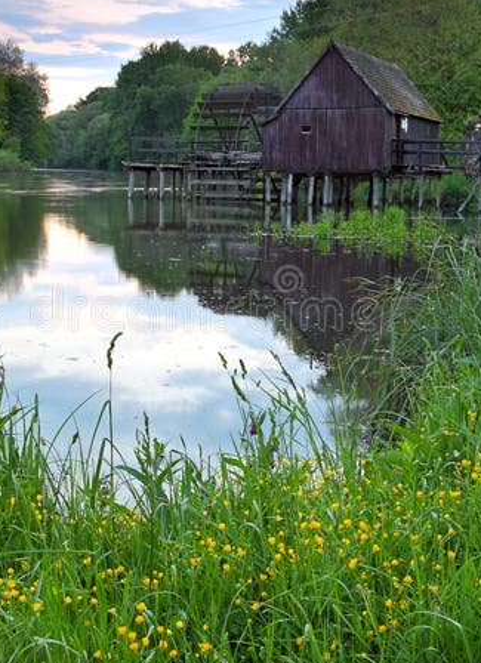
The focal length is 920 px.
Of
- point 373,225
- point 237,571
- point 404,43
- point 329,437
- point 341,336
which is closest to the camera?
point 237,571

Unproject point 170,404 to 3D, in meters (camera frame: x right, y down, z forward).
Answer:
(-0.69, 0.72, 9.20)

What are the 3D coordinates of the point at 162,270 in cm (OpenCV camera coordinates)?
(-184, -145, 2154)

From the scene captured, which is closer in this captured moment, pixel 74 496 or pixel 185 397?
pixel 74 496

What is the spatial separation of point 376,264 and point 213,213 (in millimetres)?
20504

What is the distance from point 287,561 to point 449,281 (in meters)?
5.88

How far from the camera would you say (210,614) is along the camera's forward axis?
344cm

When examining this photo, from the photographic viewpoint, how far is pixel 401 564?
3.76 metres

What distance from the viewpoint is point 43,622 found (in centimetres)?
317

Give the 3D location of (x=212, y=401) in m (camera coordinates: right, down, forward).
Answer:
(-0.29, 0.70, 9.33)

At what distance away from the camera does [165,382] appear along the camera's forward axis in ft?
33.5

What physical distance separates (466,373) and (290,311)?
867 cm

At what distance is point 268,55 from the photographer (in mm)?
78528

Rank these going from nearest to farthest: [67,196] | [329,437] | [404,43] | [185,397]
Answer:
[329,437] → [185,397] → [404,43] → [67,196]

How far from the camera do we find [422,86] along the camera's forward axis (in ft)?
146

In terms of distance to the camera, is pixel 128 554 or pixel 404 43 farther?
pixel 404 43

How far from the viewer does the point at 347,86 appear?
32.2 meters

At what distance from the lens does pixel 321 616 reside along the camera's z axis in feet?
11.7

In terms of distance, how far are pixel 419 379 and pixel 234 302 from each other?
9537 millimetres

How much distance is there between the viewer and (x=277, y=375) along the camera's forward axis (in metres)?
10.4

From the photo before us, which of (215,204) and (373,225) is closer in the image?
(373,225)

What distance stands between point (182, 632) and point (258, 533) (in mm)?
963

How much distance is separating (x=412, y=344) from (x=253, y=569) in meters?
5.07
